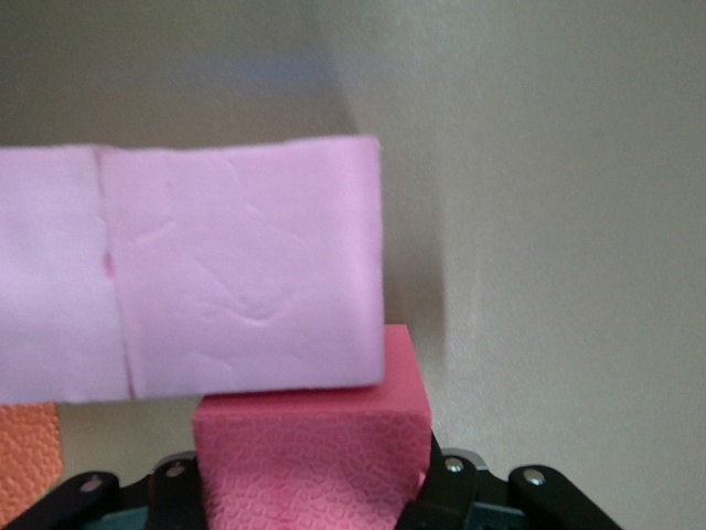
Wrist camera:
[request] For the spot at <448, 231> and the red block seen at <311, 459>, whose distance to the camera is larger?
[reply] My answer is the spot at <448, 231>.
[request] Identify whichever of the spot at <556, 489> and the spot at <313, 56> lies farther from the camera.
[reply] the spot at <313, 56>
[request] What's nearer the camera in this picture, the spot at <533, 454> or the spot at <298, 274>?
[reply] The spot at <298, 274> is closer to the camera.
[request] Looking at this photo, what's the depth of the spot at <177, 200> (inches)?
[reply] The spot at <177, 200> sits about 3.7 inches away.
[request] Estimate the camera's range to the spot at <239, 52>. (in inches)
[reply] The camera is 5.8 inches from the spot at <239, 52>.
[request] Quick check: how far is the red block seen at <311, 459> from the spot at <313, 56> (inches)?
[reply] My estimate is 5.0 inches.
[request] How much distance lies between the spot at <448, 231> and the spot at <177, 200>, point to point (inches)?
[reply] roughly 3.9 inches
